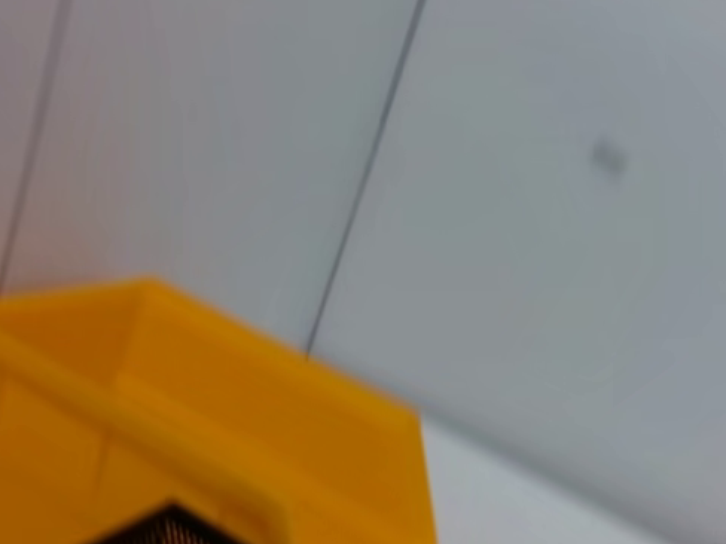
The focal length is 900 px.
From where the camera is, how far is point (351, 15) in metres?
0.670

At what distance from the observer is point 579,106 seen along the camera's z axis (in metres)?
0.740

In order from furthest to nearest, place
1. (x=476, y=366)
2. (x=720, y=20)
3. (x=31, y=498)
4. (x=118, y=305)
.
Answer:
(x=476, y=366) → (x=720, y=20) → (x=118, y=305) → (x=31, y=498)

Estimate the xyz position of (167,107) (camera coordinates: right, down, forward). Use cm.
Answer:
(-11.1, -9.4, 51.8)

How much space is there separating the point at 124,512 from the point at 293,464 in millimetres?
122

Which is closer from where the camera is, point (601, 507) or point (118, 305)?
point (118, 305)

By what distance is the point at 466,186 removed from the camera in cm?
78.6

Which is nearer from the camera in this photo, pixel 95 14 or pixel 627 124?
pixel 95 14

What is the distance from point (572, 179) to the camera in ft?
2.463

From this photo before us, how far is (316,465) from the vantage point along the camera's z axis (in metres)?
0.489

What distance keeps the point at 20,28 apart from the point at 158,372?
206 millimetres

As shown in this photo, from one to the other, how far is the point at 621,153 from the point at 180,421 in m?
0.421

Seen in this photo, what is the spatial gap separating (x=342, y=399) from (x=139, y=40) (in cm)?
21.6

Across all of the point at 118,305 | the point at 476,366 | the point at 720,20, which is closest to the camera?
the point at 118,305

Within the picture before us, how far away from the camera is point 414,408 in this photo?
0.832 metres

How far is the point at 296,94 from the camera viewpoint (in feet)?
2.113

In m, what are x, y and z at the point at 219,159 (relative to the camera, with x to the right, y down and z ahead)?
(-0.093, -0.073, 0.589)

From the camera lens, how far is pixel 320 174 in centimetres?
73.3

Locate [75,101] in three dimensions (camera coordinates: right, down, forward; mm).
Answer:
(-142, -84, 452)

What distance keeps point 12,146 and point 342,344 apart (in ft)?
1.524

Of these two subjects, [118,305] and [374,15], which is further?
[374,15]

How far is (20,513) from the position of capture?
0.415 m

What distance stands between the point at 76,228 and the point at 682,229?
1.545 ft
